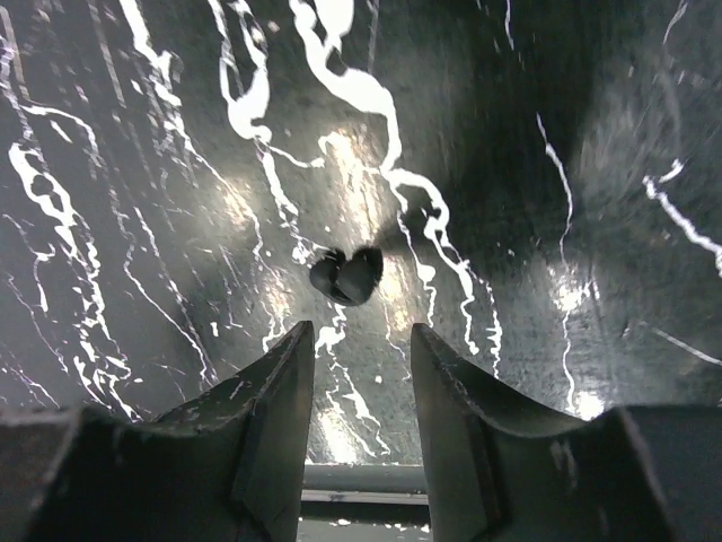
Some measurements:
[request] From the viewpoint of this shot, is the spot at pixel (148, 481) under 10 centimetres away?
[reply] yes
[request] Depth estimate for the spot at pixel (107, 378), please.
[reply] around 27 centimetres
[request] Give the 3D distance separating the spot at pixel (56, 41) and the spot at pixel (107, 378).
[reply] around 19 centimetres
